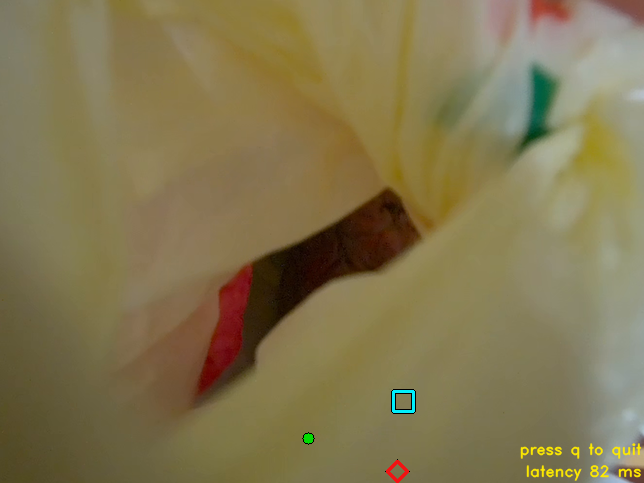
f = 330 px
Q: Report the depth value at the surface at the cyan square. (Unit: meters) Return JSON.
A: {"result_m": 0.084}
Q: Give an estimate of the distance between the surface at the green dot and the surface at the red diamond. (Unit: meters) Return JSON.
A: {"result_m": 0.025}
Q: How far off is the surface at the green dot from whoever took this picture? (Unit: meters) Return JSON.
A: {"result_m": 0.083}
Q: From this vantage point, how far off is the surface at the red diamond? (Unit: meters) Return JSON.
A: {"result_m": 0.085}
